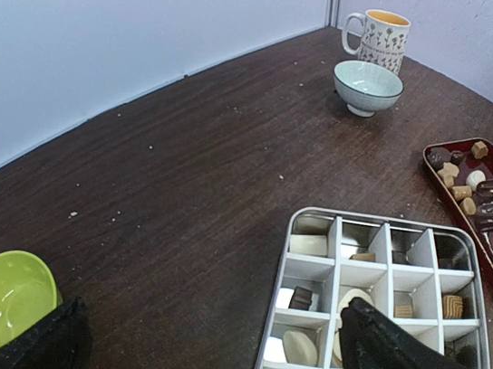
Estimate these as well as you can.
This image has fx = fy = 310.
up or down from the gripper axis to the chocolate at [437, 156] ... down
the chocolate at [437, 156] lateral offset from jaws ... 29 cm to the right
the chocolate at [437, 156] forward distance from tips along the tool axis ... 24 cm
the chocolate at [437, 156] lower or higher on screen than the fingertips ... higher
